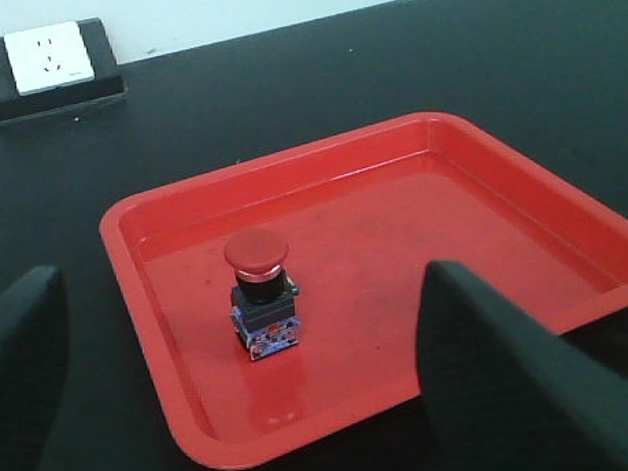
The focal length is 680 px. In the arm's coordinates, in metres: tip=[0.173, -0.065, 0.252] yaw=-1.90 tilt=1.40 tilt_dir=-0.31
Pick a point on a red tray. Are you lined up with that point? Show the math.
Red tray: at (369, 203)
Spot straight below the gripper: below the image
Error right in the image ~ 0.085 m
Error up in the image ~ 0.359 m
Image right, in the arm's axes = (cos(yaw), sin(yaw)) = (cos(-1.90), sin(-1.90)) = (-0.323, -0.946)
Image up, in the arm's axes = (-sin(yaw), cos(yaw)) = (0.946, -0.323)
Move = error right * image right + error up * image up = 0.085 * (-0.323, -0.946) + 0.359 * (0.946, -0.323) = (0.312, -0.196) m
New position = tip + move = (0.173, -0.065) + (0.312, -0.196) = (0.485, -0.261) m
Distance to move = sqrt(0.312**2 + (-0.196)**2) = 0.368 m
Lined up (within 0.02 m)? 0.368 >= 0.02, so no
